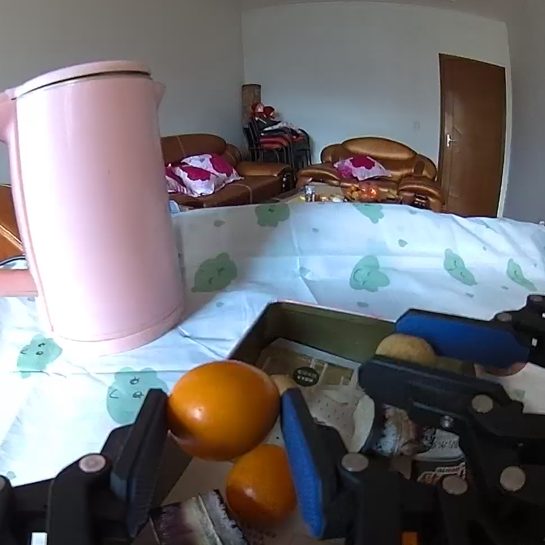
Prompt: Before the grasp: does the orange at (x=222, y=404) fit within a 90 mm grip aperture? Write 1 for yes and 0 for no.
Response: 1

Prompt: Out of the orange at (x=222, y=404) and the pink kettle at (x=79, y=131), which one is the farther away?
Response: pink kettle

